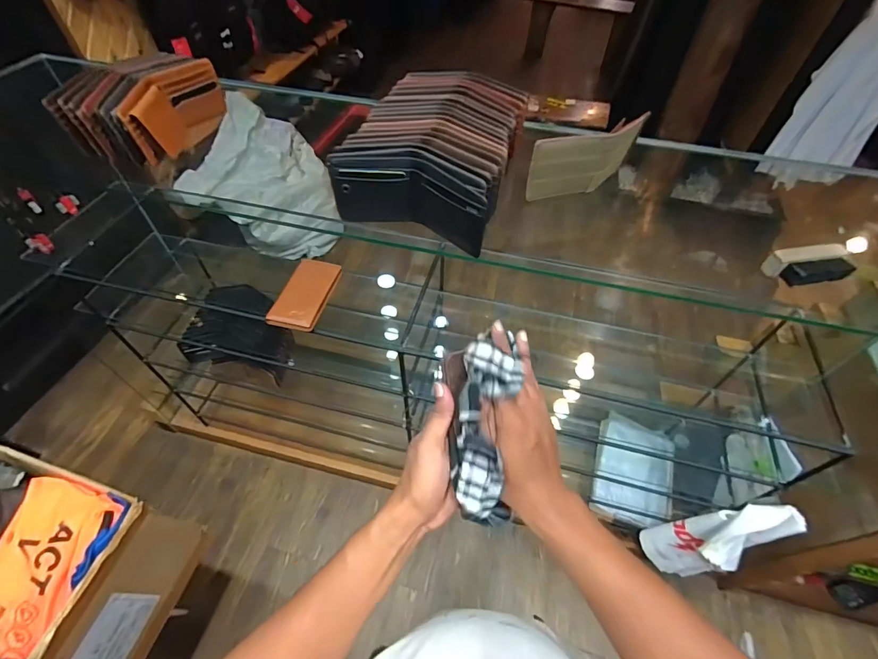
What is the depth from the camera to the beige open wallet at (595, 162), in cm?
61.8
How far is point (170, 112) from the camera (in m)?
0.652
